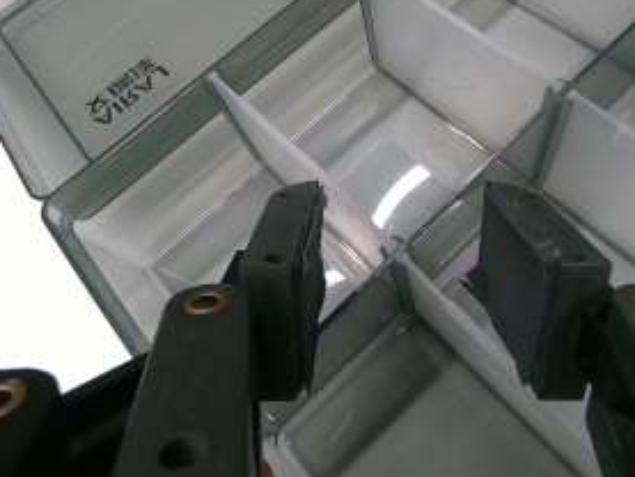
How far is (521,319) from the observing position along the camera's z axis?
0.069 metres

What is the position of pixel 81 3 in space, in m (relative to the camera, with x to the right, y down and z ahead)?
(-0.094, -0.095, 0.207)

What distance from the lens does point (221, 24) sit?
0.608ft

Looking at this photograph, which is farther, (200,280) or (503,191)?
(200,280)

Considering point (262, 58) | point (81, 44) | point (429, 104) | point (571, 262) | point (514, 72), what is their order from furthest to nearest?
point (81, 44), point (429, 104), point (262, 58), point (514, 72), point (571, 262)

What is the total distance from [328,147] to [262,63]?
35 mm

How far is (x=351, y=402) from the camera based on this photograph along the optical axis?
0.125 metres

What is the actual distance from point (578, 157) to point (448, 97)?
44mm

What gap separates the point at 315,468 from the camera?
0.398 ft

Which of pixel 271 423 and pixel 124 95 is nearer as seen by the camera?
pixel 271 423

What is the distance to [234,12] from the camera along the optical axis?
0.611 feet

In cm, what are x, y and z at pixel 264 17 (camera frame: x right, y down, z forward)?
(-1.9, -8.1, 18.2)

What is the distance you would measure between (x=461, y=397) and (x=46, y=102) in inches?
6.86

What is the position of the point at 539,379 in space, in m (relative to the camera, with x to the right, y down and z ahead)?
(0.030, 0.019, 0.066)

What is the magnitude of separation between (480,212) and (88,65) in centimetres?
15.9

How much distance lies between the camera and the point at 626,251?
12.0 cm

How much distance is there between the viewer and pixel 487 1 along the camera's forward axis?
6.33 inches

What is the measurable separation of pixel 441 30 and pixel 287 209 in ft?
0.218

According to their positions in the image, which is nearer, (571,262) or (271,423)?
(571,262)

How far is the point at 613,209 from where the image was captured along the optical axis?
11.1cm

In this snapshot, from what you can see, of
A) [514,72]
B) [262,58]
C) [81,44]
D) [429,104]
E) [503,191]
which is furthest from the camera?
[81,44]

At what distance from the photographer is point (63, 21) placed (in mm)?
205

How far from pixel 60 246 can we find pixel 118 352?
4.4cm
